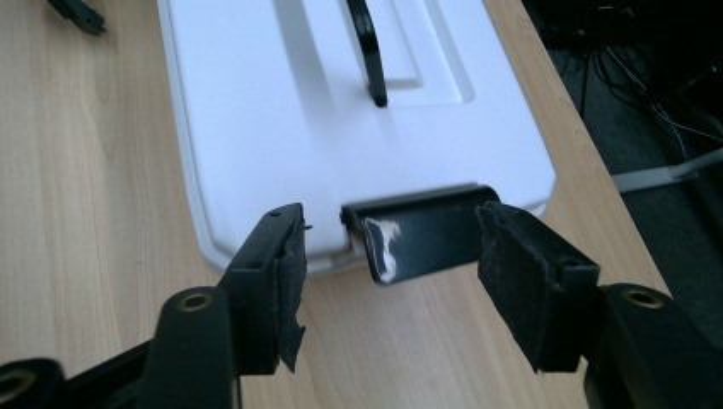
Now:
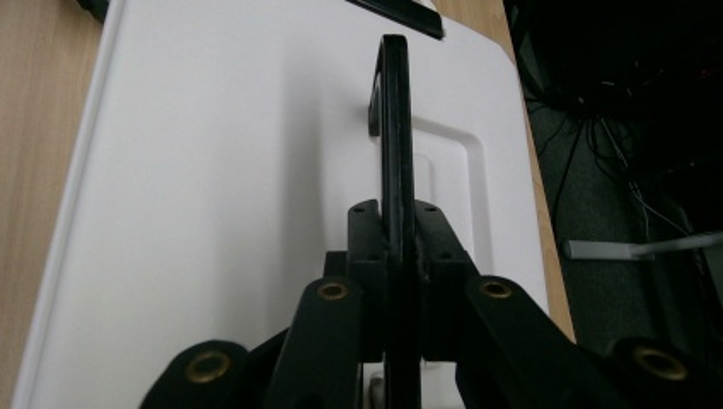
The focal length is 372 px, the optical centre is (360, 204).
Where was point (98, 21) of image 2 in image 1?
[85, 32]
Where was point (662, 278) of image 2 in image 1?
[711, 194]
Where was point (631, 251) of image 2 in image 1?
[671, 173]
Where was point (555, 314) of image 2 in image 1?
[622, 232]
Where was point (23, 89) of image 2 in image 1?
[29, 111]
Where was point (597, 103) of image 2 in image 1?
[598, 31]
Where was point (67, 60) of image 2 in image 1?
[65, 74]
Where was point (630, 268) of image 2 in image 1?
[674, 192]
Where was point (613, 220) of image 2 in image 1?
[643, 147]
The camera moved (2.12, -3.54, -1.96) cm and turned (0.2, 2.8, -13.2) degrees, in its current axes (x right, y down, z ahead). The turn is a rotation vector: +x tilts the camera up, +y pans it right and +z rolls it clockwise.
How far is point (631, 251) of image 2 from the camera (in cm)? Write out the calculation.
Same point in image 1: (671, 173)
Lens distortion: small
Corrected for the turn = (671, 173) rotated by (-0.2, -2.8, 13.2) degrees = (640, 243)
Parallax in x = 640 - 631 = 9 px, too small to triangulate
Estimated depth: about 144.1 cm
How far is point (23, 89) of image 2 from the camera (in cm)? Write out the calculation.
Same point in image 1: (29, 111)
Lens distortion: small
Corrected for the turn = (29, 111) rotated by (-0.2, -2.8, 13.2) degrees = (27, 30)
Parallax in y = 30 - 89 = -59 px
Pixels from centre = 30 - 204 = -174 px
Depth = (focal length * move down - pixels from centre * move ahead) / parallax = (372 * (-3.54) - (-174) * (-1.96)) / (-59) = (-1316.88 - 341.04) / (-59) = -1657.92 / (-59) = 28.1 cm
